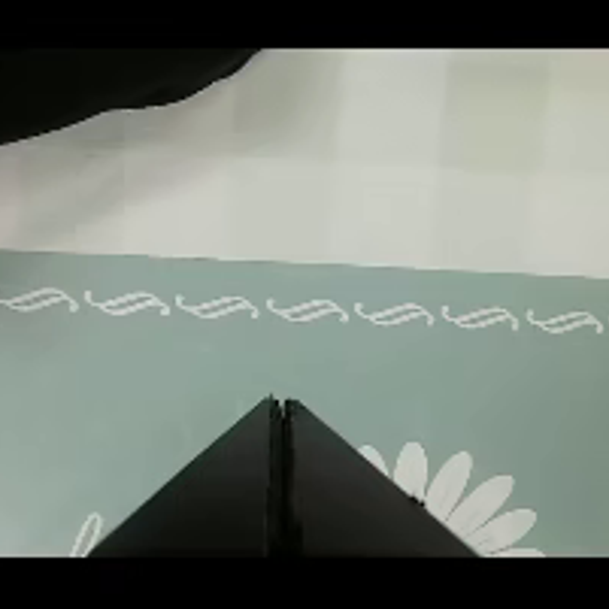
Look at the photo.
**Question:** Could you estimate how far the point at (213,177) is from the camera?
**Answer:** Approximately 273 mm.

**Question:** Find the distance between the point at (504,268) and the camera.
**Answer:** The point at (504,268) sits about 287 mm away.

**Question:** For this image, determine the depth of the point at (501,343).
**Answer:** Maybe 292 mm.

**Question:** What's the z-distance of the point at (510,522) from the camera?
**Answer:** Its depth is about 306 mm.

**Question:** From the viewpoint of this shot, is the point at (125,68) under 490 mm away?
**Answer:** yes

